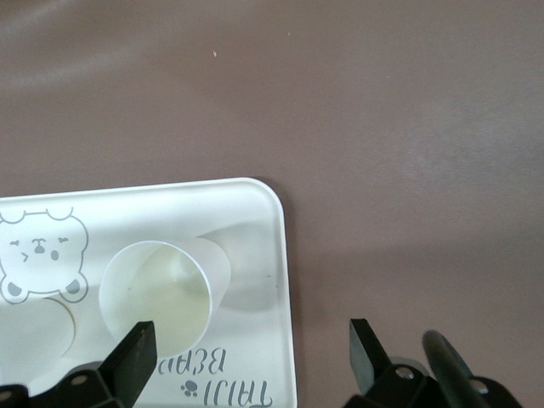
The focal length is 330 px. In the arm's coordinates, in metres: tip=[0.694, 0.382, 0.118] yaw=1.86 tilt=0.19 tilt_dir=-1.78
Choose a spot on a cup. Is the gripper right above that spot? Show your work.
Cup: pixel (171, 284)
Where the gripper would land: (281, 272)
Error right in the picture ≈ -0.098 m
Error up in the picture ≈ -0.011 m
Picture right, in the arm's axes = (cos(yaw), sin(yaw)) = (cos(1.86), sin(1.86)) = (-0.285, 0.958)
Picture up, in the arm's axes = (-sin(yaw), cos(yaw)) = (-0.958, -0.285)
Move = error right * picture right + error up * picture up = -0.098 * (-0.285, 0.958) + (-0.011) * (-0.958, -0.285) = (0.038, -0.091) m
New position = tip + move = (0.694, 0.382) + (0.038, -0.091) = (0.732, 0.291) m
Distance to move = sqrt(0.038^2 + (-0.091)^2) = 0.099 m
Lined up (within 0.02 m)? 0.099 >= 0.02, so no
